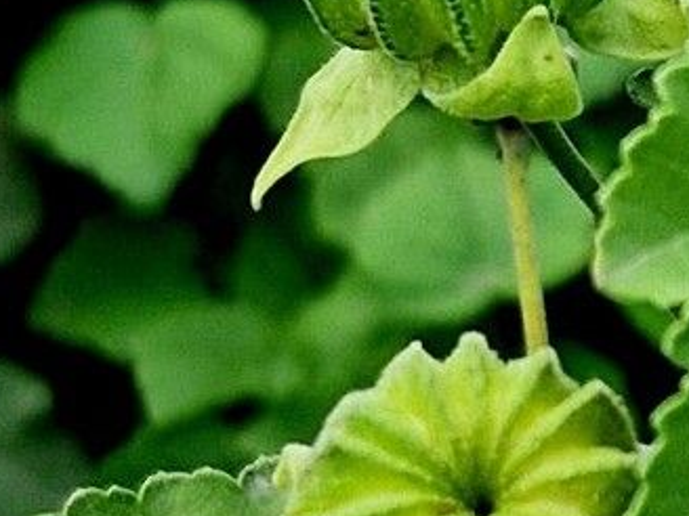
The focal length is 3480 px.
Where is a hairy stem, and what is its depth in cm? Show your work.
Location: (524, 235)
Endpoints: (509, 122), (536, 351)
Span in the image = √((536 − 509)² + (351 − 122)²) = 231 px
Actual span ≈ 1.4 cm
Depth = focal length × actual span ÷ span in the image = 3480 × 1.4 ÷ 231 = 21.1 cm
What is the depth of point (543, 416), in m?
0.192
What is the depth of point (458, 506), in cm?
19.3
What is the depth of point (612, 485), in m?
0.191
